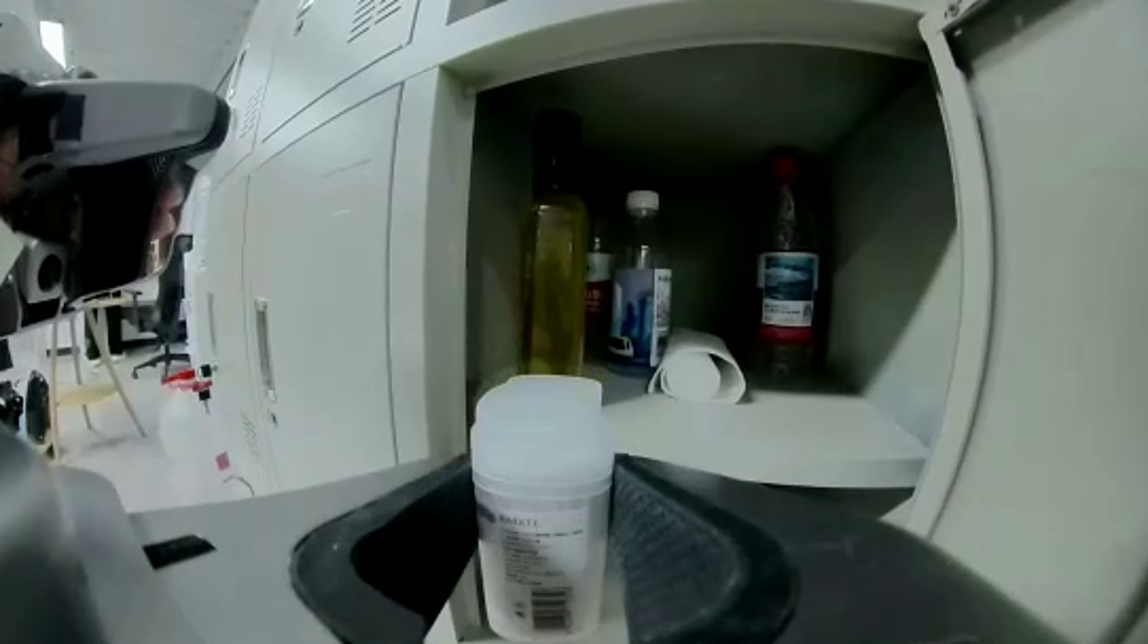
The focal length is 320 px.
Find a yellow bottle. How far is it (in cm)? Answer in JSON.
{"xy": [555, 221], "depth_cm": 20.2}
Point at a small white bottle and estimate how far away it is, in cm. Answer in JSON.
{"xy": [543, 443], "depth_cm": 8.1}
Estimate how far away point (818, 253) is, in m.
0.26
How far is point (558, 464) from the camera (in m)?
0.08
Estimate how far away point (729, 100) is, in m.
0.21
